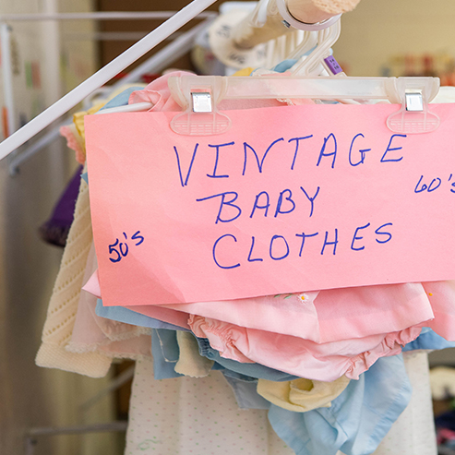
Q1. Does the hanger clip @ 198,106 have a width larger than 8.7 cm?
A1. No

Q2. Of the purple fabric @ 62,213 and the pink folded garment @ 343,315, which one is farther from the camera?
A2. The purple fabric

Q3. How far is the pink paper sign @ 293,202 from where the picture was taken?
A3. 51.6 cm

